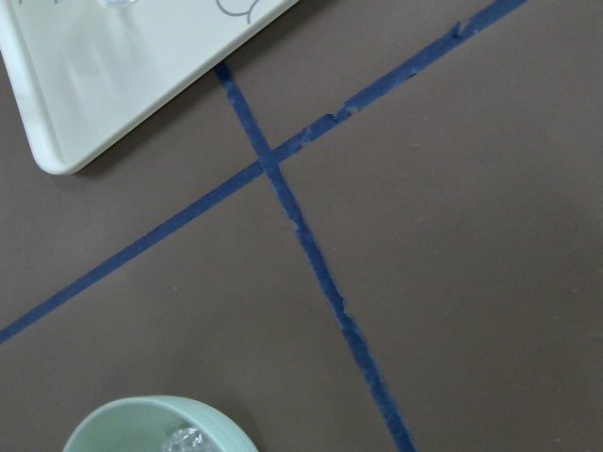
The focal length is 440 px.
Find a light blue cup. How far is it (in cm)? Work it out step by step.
Position in the image: (137, 424)
Opposite edges: (80, 423), (236, 423)
Span in the image = 236 − 80 = 156 px
True span ≈ 8.6 cm
Distance from the camera = focal length × true span / span in the image = 440 × 8.6 / 156 = 24.3 cm
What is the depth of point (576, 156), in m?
0.212
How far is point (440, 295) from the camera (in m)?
0.230
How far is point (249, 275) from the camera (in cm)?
27.4
